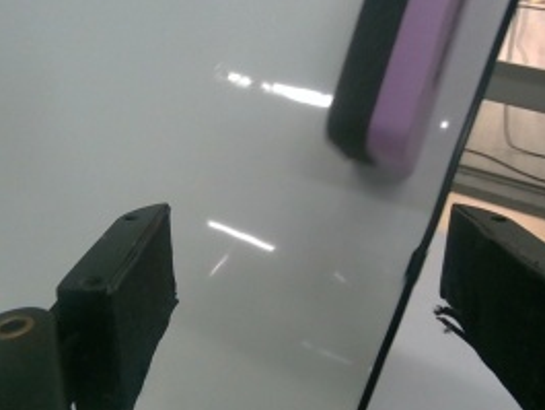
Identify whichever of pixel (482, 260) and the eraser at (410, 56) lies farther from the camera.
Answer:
The eraser at (410, 56).
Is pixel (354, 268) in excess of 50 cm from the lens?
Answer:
No.
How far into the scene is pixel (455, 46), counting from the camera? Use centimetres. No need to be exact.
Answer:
18 cm.
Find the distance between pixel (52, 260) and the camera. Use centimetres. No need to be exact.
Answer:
25 cm.
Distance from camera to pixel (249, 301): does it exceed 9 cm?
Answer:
Yes.
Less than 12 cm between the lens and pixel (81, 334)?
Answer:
Yes.
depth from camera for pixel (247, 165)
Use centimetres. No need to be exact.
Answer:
21 cm.
